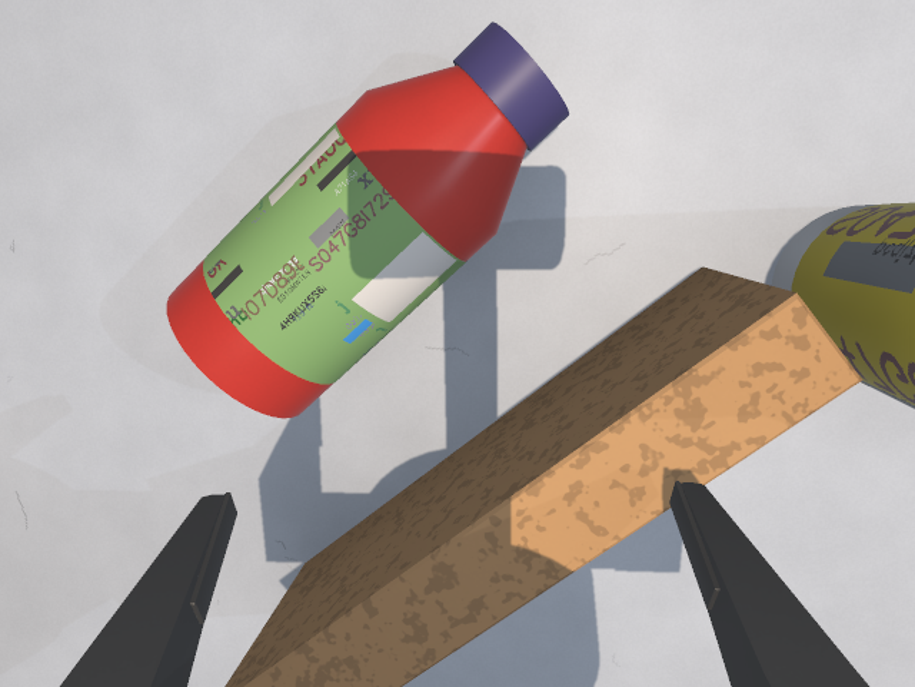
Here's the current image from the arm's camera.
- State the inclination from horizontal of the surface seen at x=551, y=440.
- 90 deg
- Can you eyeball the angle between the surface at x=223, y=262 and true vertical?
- 48 deg
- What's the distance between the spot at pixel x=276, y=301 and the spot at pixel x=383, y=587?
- 7.2 centimetres
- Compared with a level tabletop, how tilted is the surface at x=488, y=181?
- 51 deg
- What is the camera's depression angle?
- 78 deg
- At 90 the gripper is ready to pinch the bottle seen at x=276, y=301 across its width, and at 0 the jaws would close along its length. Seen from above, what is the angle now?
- 41 deg
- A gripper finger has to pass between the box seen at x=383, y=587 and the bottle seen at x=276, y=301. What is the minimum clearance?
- 4.1 centimetres
